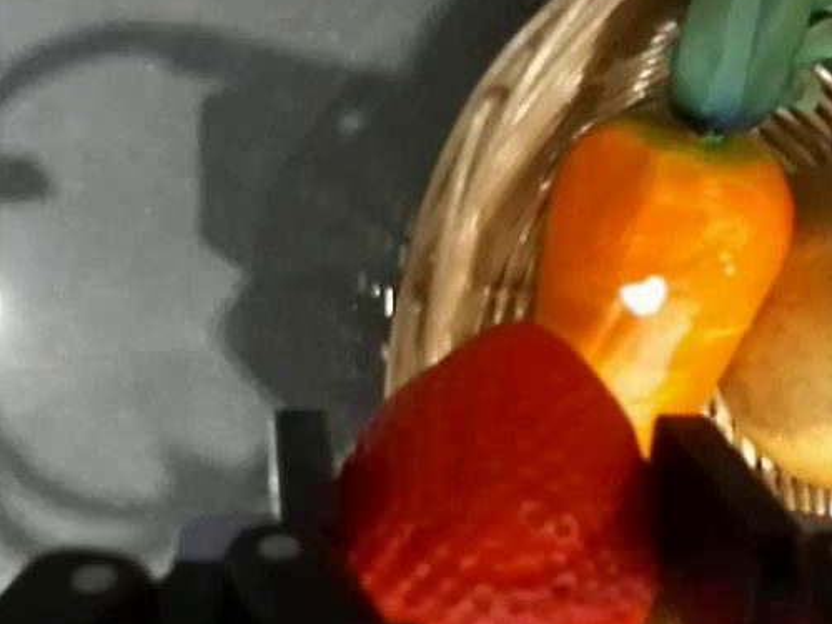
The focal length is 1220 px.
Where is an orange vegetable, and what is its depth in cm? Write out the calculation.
Location: (673, 212)
Edges: (547, 213), (751, 319)
Span in the image = sqrt((751 - 547)^2 + (319 - 213)^2) = 230 px
True span ≈ 4.0 cm
Depth = focal length * true span / span in the image = 1220 * 4.0 / 230 = 21.2 cm
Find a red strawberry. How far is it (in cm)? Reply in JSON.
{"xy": [496, 470], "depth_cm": 14.9}
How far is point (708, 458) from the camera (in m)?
0.152
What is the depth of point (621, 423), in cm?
15.7
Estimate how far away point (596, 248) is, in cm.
20.6
